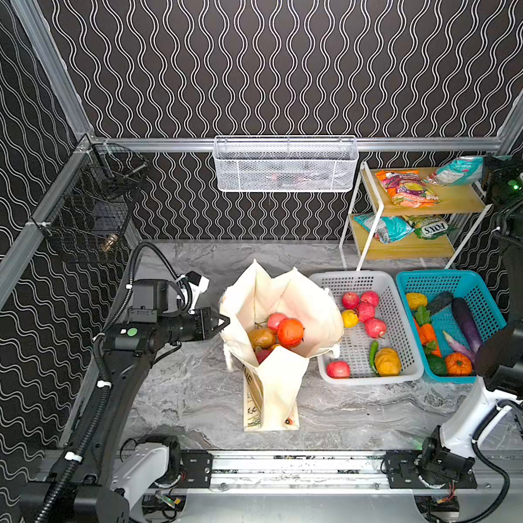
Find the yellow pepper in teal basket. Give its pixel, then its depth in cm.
(415, 300), 100.5 cm
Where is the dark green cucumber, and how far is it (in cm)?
(438, 302), 102.1 cm
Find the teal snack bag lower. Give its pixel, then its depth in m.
(385, 229), 1.007 m
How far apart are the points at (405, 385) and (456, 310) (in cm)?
30.5
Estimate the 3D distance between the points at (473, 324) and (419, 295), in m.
0.167
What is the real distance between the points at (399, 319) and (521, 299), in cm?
40.6
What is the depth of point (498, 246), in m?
0.632
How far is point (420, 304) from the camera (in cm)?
100.8
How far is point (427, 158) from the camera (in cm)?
100.8
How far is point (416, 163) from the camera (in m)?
1.022
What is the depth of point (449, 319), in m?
1.020
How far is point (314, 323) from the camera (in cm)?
83.2
